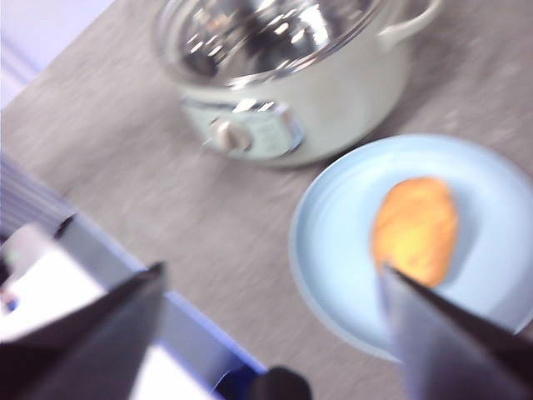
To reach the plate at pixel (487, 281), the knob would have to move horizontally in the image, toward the right.
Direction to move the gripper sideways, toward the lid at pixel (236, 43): left.
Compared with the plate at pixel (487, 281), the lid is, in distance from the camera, farther.
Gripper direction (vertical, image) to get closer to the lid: up.
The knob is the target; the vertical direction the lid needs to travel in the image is down.
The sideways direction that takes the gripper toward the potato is right.
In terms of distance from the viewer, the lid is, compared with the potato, farther.
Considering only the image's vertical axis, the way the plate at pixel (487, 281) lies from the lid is down.
